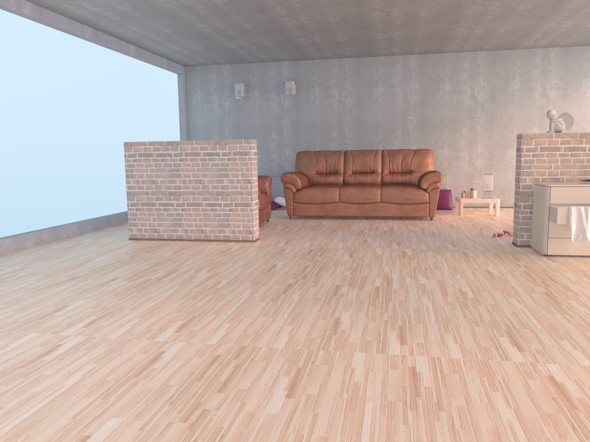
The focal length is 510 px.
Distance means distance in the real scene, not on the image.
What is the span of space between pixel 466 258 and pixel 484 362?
2290 mm

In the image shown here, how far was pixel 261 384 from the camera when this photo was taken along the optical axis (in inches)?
78.5

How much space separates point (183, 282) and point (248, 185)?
1.83m

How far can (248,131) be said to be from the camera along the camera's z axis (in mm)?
8897

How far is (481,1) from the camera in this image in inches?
212

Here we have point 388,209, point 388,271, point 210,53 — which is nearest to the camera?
point 388,271

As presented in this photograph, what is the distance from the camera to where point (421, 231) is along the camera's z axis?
5.90 meters

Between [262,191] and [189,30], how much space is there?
2226 mm

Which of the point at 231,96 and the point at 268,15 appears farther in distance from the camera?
the point at 231,96

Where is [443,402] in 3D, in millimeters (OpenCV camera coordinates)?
(530, 649, 1825)

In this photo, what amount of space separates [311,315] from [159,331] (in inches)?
32.2

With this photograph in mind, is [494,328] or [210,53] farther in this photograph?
[210,53]

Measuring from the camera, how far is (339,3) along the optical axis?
17.6 feet

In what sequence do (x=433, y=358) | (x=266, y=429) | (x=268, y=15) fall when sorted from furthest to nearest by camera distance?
1. (x=268, y=15)
2. (x=433, y=358)
3. (x=266, y=429)

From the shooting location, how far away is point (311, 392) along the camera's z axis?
75.6 inches

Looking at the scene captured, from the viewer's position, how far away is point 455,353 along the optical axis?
7.45ft

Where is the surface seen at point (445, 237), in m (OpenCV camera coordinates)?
(1.60, 0.17, 5.43)

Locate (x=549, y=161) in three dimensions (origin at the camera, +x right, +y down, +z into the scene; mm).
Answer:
(2326, -544, 4662)

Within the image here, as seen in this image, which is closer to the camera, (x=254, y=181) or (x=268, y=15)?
(x=254, y=181)

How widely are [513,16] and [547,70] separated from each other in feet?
7.50

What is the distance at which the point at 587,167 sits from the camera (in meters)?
4.61

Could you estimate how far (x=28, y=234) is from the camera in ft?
17.0

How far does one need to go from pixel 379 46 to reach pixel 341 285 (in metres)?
5.12
